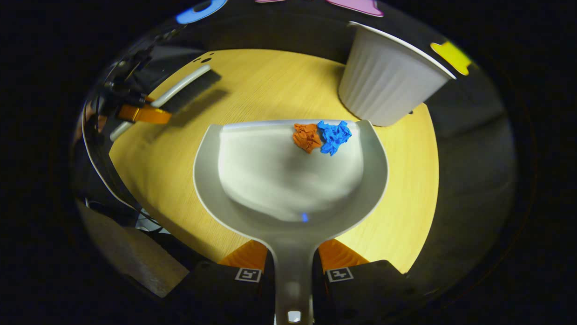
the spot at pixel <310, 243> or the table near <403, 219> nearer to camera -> The spot at pixel <310, 243> is the nearer one.
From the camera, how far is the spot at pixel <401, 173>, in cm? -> Depth: 26.2 centimeters.
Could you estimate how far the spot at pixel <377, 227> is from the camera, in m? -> I'd say 0.223 meters.
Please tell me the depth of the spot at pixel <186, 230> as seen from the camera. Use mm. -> Roughly 219 millimeters from the viewpoint.
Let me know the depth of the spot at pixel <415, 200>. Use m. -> Close to 0.237 meters.
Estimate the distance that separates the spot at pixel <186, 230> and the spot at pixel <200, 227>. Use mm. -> 41 millimeters or so.
